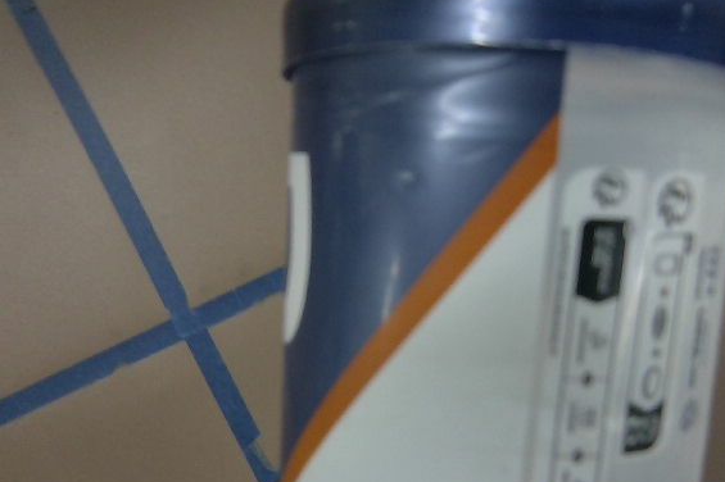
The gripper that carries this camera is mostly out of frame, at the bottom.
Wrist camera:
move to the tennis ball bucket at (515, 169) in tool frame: Right by 0.1 cm, then up by 7.7 cm, then back by 7.9 cm
